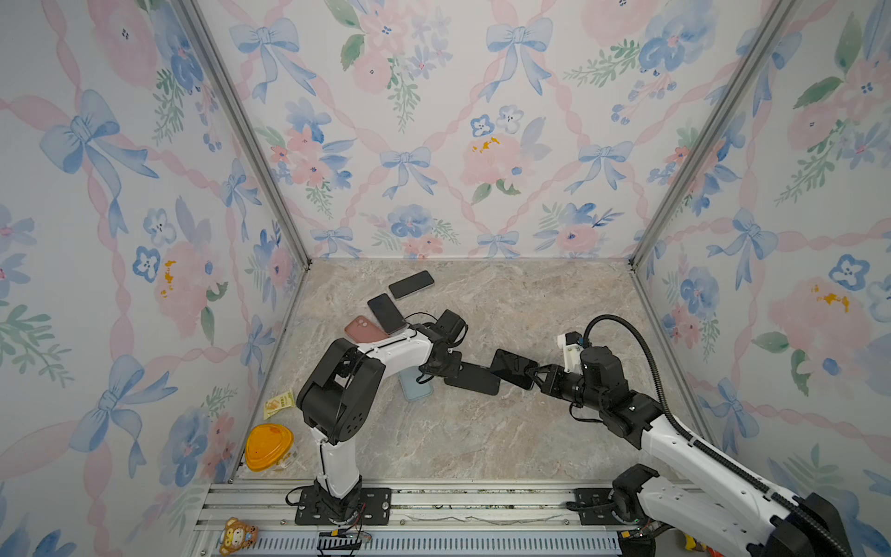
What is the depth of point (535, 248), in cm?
123.7
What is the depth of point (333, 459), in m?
0.56
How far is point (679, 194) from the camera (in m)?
1.02
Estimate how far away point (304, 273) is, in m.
1.26
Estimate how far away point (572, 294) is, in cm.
114.7
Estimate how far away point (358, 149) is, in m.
0.95
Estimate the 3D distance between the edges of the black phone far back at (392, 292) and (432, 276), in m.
0.15
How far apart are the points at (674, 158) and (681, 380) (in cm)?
62.7
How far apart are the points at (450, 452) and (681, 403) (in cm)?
62.1
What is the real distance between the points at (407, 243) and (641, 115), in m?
0.77
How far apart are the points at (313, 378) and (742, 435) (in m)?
0.96
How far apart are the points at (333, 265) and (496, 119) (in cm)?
71.4
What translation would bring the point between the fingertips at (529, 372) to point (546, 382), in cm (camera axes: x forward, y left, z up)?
-9.3, -1.6, -0.2
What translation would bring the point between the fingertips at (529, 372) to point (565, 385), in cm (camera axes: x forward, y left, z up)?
-10.6, -5.1, -0.6
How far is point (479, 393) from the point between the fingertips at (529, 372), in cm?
17.6
